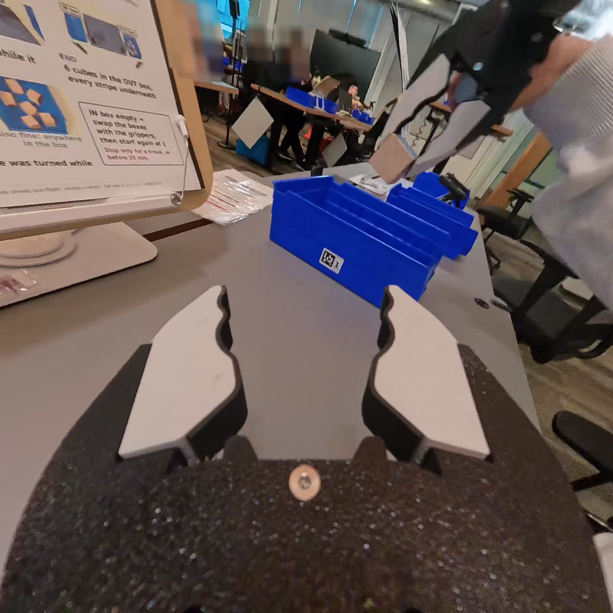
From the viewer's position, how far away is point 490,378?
75 mm

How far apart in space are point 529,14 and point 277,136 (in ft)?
11.23

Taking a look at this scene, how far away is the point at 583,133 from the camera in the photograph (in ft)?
0.84

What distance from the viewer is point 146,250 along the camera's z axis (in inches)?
13.93

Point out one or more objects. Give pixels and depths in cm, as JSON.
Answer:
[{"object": "instruction sheet", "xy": [83, 93], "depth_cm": 21.3}, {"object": "wooden cube", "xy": [391, 159], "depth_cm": 30.3}, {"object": "pale sleeve", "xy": [577, 132], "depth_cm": 26.1}, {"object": "blue bin", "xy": [351, 238], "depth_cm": 38.6}]

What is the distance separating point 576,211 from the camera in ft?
0.99

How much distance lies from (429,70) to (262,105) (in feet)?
10.99

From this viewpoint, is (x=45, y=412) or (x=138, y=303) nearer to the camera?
(x=45, y=412)

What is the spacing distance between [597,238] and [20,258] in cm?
64.3

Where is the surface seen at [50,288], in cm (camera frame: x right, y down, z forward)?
(-26.3, -1.9, 26.5)

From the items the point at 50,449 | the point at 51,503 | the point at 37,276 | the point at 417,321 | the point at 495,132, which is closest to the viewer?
the point at 51,503

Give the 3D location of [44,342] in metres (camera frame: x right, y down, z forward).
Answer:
(-0.233, 0.032, 0.229)

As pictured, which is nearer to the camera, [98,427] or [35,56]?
[98,427]

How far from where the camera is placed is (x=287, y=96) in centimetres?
286.2

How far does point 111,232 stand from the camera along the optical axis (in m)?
0.36

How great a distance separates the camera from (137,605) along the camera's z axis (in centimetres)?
3.6

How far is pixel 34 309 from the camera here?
249 millimetres

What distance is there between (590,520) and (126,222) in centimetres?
72.3
